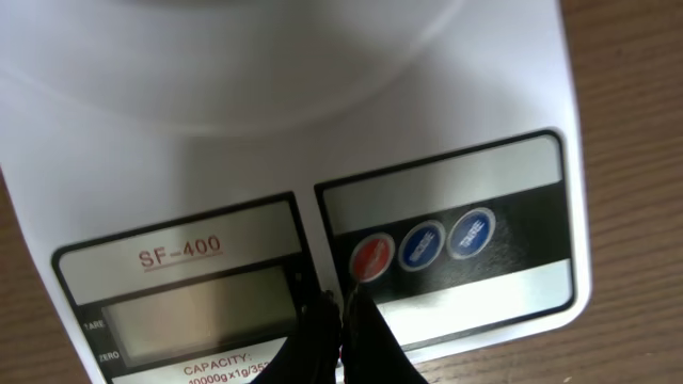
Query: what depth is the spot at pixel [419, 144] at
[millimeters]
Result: 92
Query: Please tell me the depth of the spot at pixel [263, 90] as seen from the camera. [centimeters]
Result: 8.7
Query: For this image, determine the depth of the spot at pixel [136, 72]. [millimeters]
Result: 85
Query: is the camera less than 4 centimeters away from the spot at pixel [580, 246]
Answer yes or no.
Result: no
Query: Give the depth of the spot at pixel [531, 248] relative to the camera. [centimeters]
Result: 9.9
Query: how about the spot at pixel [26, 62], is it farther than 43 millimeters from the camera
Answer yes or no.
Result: yes
